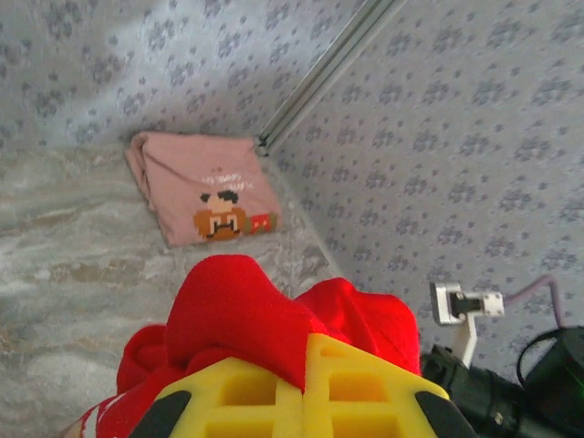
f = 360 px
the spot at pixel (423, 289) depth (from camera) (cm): 74.0
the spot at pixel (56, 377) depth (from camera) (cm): 41.3
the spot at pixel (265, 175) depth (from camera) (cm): 81.2
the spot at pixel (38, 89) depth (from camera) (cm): 44.5
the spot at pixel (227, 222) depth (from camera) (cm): 63.4
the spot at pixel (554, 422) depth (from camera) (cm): 28.1
